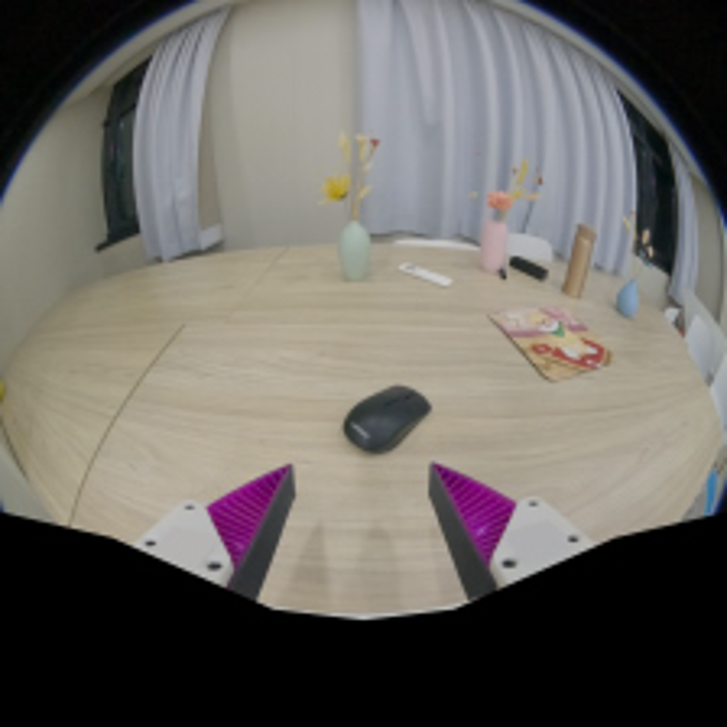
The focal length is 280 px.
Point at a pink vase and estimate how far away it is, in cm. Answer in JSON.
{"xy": [494, 241], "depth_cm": 63.6}
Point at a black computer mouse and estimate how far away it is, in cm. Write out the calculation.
Position in the image: (381, 420)
Edge pixels: (367, 399), (404, 436)
Span in the image = sqrt((404 - 367)**2 + (436 - 399)**2) = 52 px
Actual span ~ 5.5 cm
Distance from the camera = focal length * actual span / span in the image = 280 * 5.5 / 52 = 29.6 cm
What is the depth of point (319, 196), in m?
1.120
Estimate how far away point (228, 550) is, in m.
0.073
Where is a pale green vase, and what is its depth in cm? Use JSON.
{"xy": [355, 245], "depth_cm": 55.6}
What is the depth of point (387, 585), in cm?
17.9
